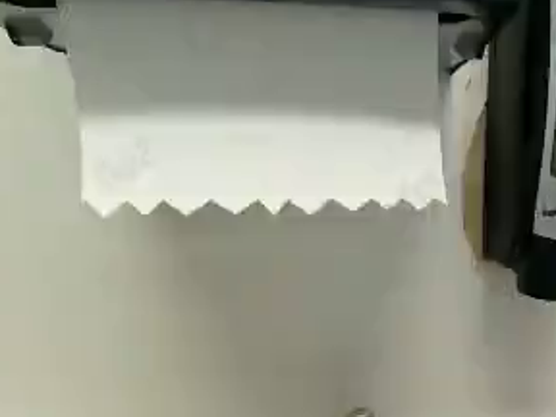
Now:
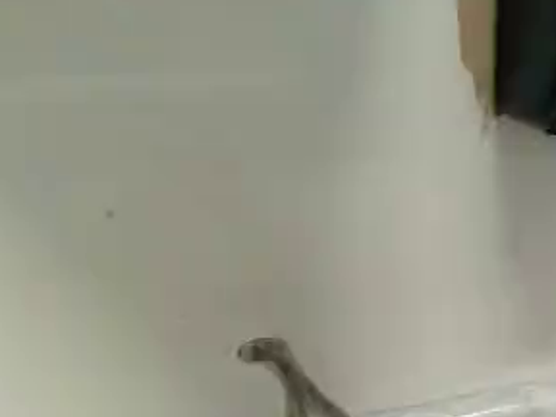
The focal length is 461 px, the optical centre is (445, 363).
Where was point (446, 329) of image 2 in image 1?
[449, 390]
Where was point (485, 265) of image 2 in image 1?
[476, 348]
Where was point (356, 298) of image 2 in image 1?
[392, 365]
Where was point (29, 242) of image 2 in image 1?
[208, 318]
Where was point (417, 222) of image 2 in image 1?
[434, 319]
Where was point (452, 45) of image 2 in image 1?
[459, 225]
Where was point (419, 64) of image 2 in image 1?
[440, 234]
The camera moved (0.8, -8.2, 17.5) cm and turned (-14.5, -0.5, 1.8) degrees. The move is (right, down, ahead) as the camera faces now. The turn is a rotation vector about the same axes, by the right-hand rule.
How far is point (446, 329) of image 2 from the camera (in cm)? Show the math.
In image 1: (449, 390)
Lens distortion: small
With the camera's turn undone = (449, 390) rotated by (14.5, 0.5, -1.8) degrees = (452, 272)
Shift in y = 272 - 329 = -57 px
Pixels from centre = 272 - 363 = -91 px
Depth = (focal length * move down - pixels from centre * move ahead) / shift = (461 * (-8.2) - (-91) * 17.5) / (-57) = (-3780.2 - (-1592.5)) / (-57) = -2187.7 / (-57) = 38.4 cm
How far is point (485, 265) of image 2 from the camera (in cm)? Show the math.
In image 1: (476, 348)
Lens distortion: small
With the camera's turn undone = (476, 348) rotated by (14.5, 0.5, -1.8) degrees = (479, 227)
Shift in y = 227 - 265 = -38 px
Pixels from centre = 227 - 363 = -136 px
Depth = (focal length * move down - pixels from centre * move ahead) / shift = (461 * (-8.2) - (-136) * 17.5) / (-38) = (-3780.2 - (-2380)) / (-38) = -1400.2 / (-38) = 36.8 cm
